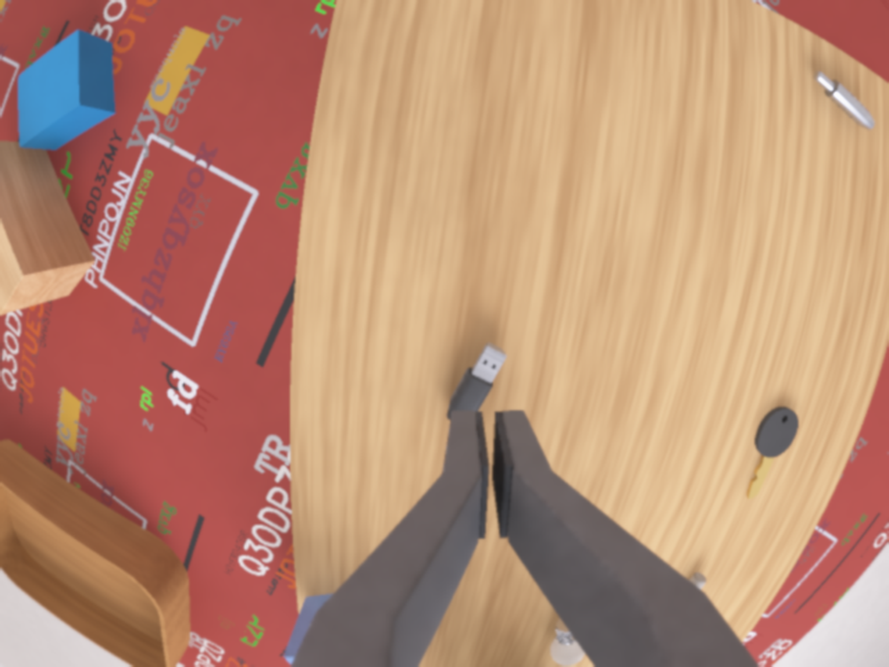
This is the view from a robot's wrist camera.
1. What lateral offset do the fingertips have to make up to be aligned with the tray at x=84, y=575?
Left: 27.3 centimetres
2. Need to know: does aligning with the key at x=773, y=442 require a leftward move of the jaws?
No
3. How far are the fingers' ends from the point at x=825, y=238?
Roughly 18.1 centimetres
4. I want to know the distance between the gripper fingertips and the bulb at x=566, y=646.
Roughly 15.8 centimetres
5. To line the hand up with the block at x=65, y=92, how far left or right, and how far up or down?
Left: 17.1 centimetres, then up: 12.8 centimetres
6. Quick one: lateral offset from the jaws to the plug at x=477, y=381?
Left: 0.1 centimetres
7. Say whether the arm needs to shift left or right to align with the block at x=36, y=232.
Left
